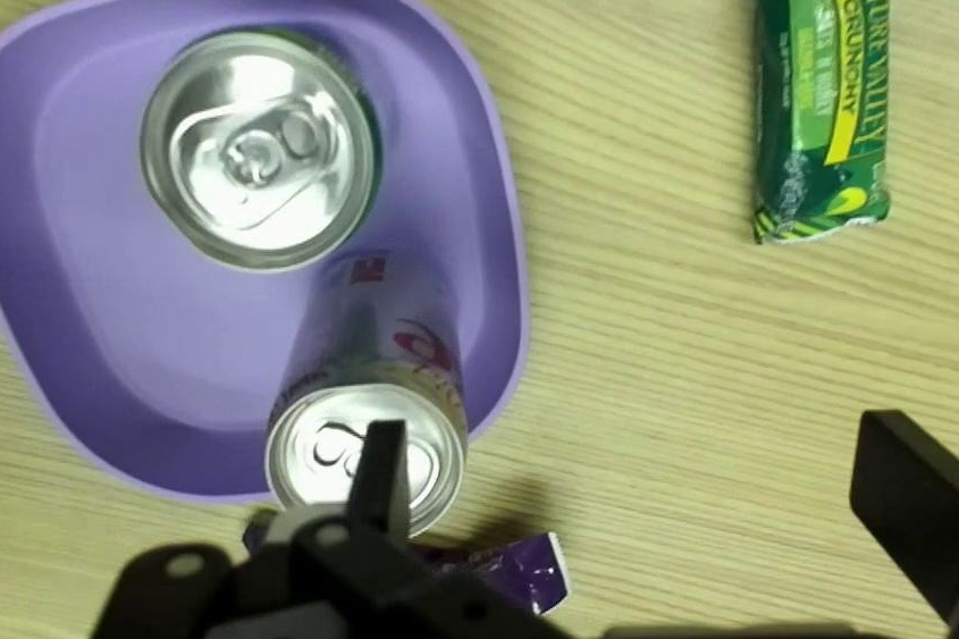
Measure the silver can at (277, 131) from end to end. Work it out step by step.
Real size ≈ 5.5 cm
Opposite edges: (180, 230), (343, 66)
Size in pixels = √((343 - 180)² + (230 - 66)²) = 231 px
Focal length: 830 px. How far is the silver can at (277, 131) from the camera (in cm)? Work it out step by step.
Depth = focal length · real size / size in pixels = 830 · 5.5 / 231 = 19.8 cm
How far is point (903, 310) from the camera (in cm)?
33.0
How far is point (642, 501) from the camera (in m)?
0.367
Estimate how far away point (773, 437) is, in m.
0.354
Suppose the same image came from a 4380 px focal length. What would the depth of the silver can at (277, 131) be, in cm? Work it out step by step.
Depth = focal length · real size / size in pixels = 4380 · 5.5 / 231 = 104.3 cm
